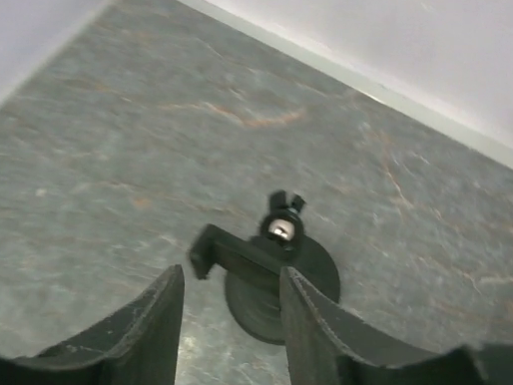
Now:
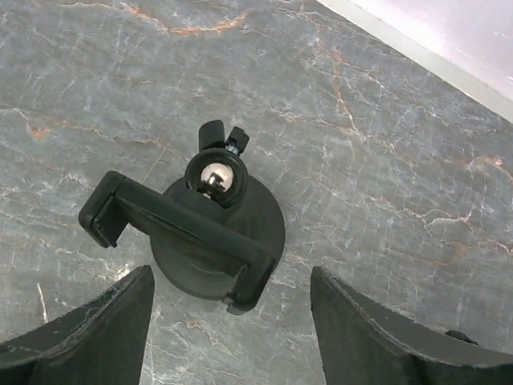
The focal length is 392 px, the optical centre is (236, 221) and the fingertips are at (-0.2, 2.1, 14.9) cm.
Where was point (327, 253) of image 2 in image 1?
[380, 307]
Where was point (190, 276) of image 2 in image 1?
[256, 321]
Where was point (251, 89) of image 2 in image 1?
[310, 166]
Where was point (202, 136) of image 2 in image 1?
[269, 200]
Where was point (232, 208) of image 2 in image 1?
[293, 254]
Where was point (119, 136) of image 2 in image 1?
[201, 205]
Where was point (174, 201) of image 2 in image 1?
[251, 245]
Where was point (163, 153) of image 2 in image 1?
[236, 218]
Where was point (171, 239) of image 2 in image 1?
[246, 273]
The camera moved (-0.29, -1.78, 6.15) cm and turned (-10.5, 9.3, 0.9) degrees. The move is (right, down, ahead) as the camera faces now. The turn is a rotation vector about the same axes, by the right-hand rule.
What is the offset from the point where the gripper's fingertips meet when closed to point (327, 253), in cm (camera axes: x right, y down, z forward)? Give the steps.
In image 1: (380, 307)
Lens distortion: small
Without the rotation = (380, 307) rotated by (10.5, -9.3, -0.9) degrees = (310, 230)
Parallax in y = 230 - 253 = -23 px
Pixels from centre = 230 - 221 = 9 px
Depth = (focal length × move down - pixels from centre × move ahead) / parallax = (392 × (-1.78) - 9 × 6.15) / (-23) = (-697.76 - 55.35) / (-23) = -753.11 / (-23) = 32.7 cm
Right of the camera = (x - centre x) × depth / focal length = (327 - 236) × 32.7 / 392 = 7.6 cm
Down from the camera = (y - centre y) × depth / focal length = (253 - 221) × 32.7 / 392 = 2.7 cm
Offset = (right, down, depth) - fingertips = (7.6, 2.7, 32.7) - (-0.2, 2.1, 14.9) = (7.8, 0.6, 17.8) cm
Would the fingertips close on that exact spot? no
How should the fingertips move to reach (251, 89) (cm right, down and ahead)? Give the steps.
In image 1: (310, 166)
Lens distortion: small
Without the rotation = (310, 166) rotated by (10.5, -9.3, -0.9) degrees = (246, 91)
Parallax in x = 246 - 251 = -5 px, too small to triangulate
Depth ≈ 36.2 cm
Right of the camera = (x - centre x) × depth / focal length = (251 - 236) × 36.2 / 392 = 1.4 cm
Down from the camera = (y - centre y) × depth / focal length = (89 - 221) × 36.2 / 392 = -12.2 cm
Offset = (right, down, depth) - fingertips = (1.4, -12.2, 36.2) - (-0.2, 2.1, 14.9) = (1.6, -14.3, 21.3) cm
Would the fingertips close on that exact spot? no
